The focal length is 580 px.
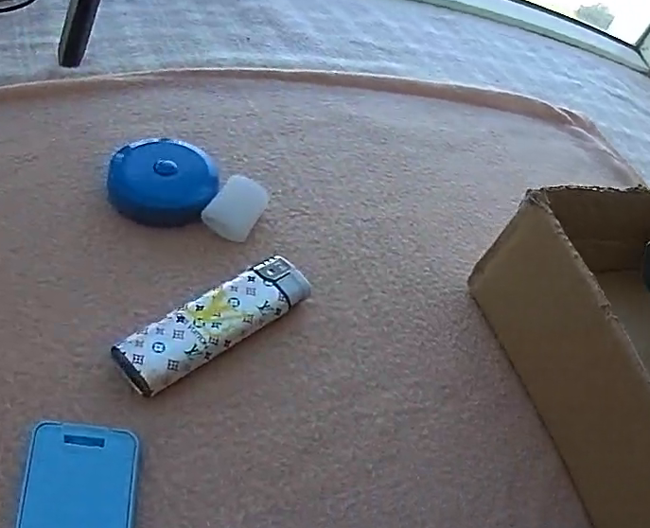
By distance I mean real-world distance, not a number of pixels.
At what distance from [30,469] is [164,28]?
1.039 feet

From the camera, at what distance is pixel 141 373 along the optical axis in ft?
0.601

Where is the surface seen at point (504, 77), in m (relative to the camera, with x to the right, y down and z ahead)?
(0.166, -0.180, 0.508)

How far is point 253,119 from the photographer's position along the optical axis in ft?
1.037

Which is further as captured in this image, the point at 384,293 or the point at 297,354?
the point at 384,293

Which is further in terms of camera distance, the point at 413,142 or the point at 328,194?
the point at 413,142

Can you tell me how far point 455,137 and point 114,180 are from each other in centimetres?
22.9

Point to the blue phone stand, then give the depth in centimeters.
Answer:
[75,520], 14.9 centimeters

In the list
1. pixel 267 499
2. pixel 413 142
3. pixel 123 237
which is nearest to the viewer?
pixel 267 499

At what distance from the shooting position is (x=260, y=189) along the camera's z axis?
0.851ft

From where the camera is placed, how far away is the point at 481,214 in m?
0.328

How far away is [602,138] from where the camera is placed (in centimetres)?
47.7

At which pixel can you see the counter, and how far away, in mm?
(361, 426), 209 mm

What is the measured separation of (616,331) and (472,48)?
40.6 centimetres

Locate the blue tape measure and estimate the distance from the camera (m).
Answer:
[163,180], 0.244 m

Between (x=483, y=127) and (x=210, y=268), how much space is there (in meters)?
0.254

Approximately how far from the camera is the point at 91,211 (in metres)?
0.237

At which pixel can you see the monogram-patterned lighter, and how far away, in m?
(212, 322), 0.206 m

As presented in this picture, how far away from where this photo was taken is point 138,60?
0.335 m

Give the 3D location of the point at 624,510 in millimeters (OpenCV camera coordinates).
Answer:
(123, 90, 197)

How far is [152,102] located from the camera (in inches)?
11.89
